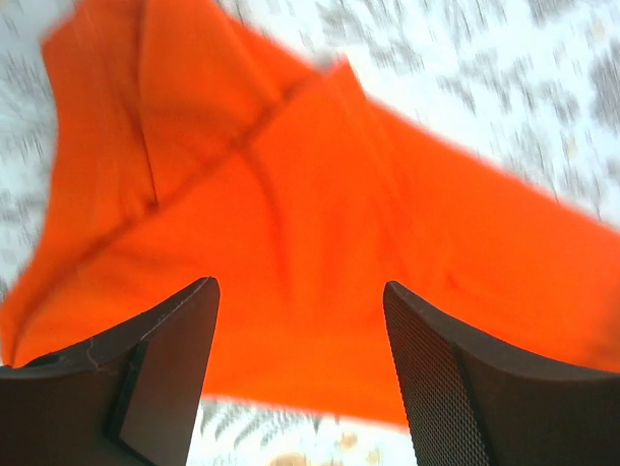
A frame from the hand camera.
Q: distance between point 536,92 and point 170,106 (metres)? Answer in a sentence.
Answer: It's about 0.226 m.
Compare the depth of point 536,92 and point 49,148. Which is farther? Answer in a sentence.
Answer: Point 536,92 is the more distant one.
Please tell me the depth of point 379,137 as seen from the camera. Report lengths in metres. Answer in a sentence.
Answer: It's roughly 0.237 m from the lens.
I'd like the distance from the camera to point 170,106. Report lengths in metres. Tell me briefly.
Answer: Roughly 0.206 m.
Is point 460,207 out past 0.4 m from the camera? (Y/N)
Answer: N
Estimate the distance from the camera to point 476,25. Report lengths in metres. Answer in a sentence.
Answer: It's about 0.234 m away.
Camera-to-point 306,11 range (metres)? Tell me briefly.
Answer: Estimated at 0.209 m.
